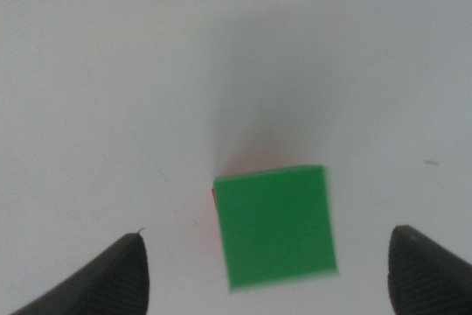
Q1. Set the gripper width for the green cube: how wide is it? I need it in centimetres.
A1. 4.7 cm

Q2. Estimate the camera's range to the green cube. I need it in centimetres.
A2. It's about 16.8 cm away.

